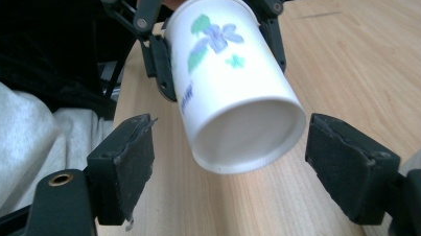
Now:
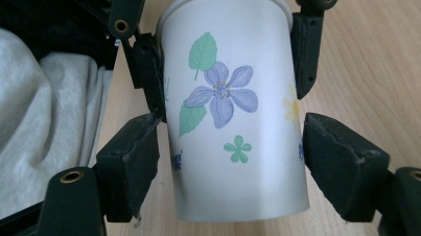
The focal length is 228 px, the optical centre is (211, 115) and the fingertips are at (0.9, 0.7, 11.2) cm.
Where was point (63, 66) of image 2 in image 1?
[72, 119]
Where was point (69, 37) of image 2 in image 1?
[77, 95]
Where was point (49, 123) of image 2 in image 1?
[64, 166]
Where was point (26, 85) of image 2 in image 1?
[49, 136]
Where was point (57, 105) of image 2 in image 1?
[69, 152]
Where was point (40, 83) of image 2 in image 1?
[58, 134]
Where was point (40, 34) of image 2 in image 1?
[54, 95]
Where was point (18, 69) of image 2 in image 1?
[42, 124]
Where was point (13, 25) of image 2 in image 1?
[35, 90]
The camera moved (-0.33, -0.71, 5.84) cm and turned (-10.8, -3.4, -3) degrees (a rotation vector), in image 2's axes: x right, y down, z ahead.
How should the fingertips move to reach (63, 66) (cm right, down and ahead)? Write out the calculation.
In image 1: (72, 119)
Lens distortion: small
Corrected for the turn = (72, 119) rotated by (10.8, 3.4, 3) degrees = (89, 69)
Shift in x = 89 − 63 = 26 px
Pixels from centre = 89 − 211 = -122 px
Depth = (focal length × move right − pixels from centre × move ahead) / shift = (228 × (-0.33) − (-122) × 5.84) / 26 = (-75.24 − (-712.48)) / 26 = 637.24 / 26 = 24.5 cm
Right of the camera ≈ -16.1 cm
Down from the camera ≈ -5.4 cm
Offset = (right, down, depth) − fingertips = (-16.1, -5.4, 24.5) − (0.9, 0.7, 11.2) = (-17.0, -6.1, 13.3) cm
Between the fingers? no
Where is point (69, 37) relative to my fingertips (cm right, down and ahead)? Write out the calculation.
In image 1: (77, 95)
Lens distortion: small
Corrected for the turn = (77, 95) rotated by (10.8, 3.4, 3) degrees = (92, 45)
Shift in x = 92 − 69 = 23 px
Pixels from centre = 92 − 211 = -119 px
Depth = (focal length × move right − pixels from centre × move ahead) / shift = (228 × (-0.33) − (-119) × 5.84) / 23 = (-75.24 − (-694.96)) / 23 = 619.72 / 23 = 26.9 cm
Right of the camera ≈ -16.9 cm
Down from the camera ≈ -9.4 cm
Offset = (right, down, depth) − fingertips = (-16.9, -9.4, 26.9) − (0.9, 0.7, 11.2) = (-17.8, -10.1, 15.7) cm
Between the fingers? no
